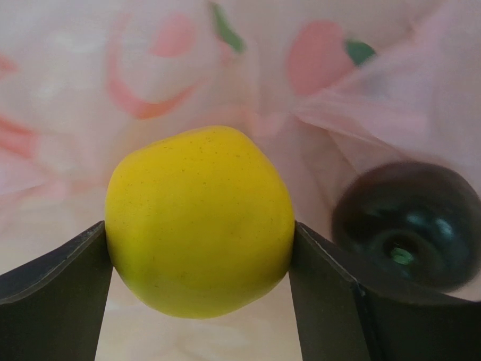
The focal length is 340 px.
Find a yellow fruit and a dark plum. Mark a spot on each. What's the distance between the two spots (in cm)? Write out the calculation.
Yellow fruit: pixel (201, 217), depth ≈ 11.6 cm
Dark plum: pixel (411, 222), depth ≈ 15.5 cm
Difference across the image ≈ 9.6 cm
Depth difference = 15.5 − 11.6 = 3.9 cm
Total distance = √(difference across the image² + depth difference²) = √(9.6² + 3.9²) = 10.4 cm
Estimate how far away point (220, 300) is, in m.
0.123
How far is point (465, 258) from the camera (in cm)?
14.7
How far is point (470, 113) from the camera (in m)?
0.173
